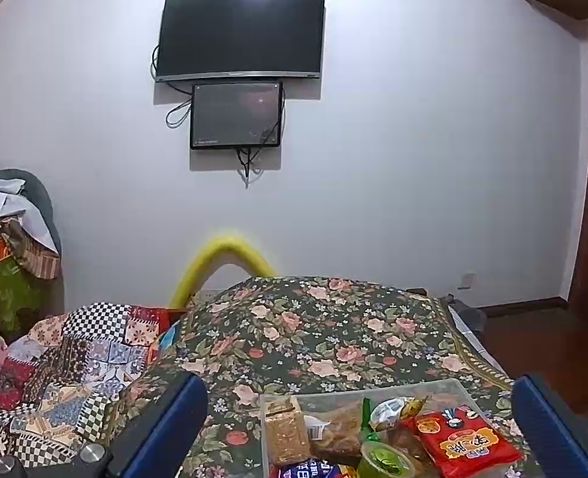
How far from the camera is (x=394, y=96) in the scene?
163.8 cm

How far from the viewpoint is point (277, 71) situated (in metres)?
1.49

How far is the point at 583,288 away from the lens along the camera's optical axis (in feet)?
5.87

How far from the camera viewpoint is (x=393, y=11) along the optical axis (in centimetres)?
152.5

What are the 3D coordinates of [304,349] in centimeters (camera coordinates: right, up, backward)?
(1.8, -22.1, -71.6)

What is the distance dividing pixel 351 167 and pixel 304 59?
1.829ft

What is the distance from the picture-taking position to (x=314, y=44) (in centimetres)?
148.4

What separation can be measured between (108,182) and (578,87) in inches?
108.72

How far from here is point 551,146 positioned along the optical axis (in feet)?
5.84

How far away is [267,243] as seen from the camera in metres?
1.74

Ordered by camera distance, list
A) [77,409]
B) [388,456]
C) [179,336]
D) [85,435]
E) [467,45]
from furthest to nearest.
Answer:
1. [467,45]
2. [179,336]
3. [77,409]
4. [85,435]
5. [388,456]

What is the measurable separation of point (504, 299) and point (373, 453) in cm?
212.1

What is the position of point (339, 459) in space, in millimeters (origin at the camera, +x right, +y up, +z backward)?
(39, -228, -331)

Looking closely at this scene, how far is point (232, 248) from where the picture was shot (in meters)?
1.71

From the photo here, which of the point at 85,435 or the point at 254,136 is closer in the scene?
the point at 85,435

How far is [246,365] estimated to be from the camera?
64.8 cm

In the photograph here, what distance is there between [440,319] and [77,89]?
1812 millimetres

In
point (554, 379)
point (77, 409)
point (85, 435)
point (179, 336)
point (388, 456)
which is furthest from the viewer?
point (554, 379)

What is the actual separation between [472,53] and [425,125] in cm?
51.4

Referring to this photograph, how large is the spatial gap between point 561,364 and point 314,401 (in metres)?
1.72

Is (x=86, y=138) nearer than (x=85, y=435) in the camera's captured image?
No

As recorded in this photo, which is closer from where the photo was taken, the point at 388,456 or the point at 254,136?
the point at 388,456

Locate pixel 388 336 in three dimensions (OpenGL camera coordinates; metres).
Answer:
(0.202, -0.213, -0.764)
